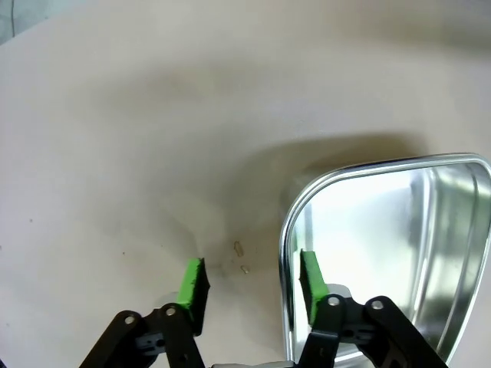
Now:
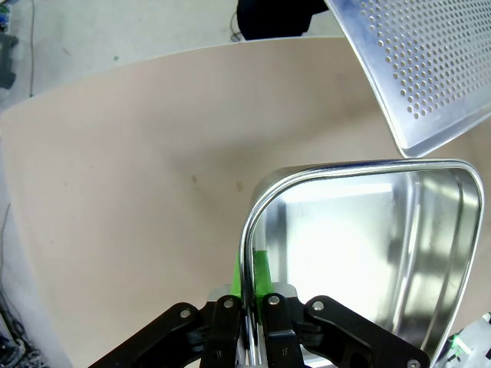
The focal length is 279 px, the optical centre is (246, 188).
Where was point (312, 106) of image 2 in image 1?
[458, 98]
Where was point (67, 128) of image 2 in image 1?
out of view
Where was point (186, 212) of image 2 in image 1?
[222, 306]
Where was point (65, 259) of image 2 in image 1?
[31, 347]
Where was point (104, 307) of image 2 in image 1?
out of view
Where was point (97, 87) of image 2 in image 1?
[24, 57]
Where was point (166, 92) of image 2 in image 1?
[164, 50]
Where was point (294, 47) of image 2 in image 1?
out of view
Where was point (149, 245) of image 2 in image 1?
hidden
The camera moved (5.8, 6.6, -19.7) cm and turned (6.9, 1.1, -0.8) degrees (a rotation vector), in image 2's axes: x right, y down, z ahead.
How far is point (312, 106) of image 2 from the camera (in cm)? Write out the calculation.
Match in image 1: (458, 98)
Lens distortion: too large to triangulate
Depth ≈ 35.4 cm
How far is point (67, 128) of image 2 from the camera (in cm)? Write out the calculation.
Match in image 1: out of view, so can't triangulate
Depth ≈ 33.1 cm
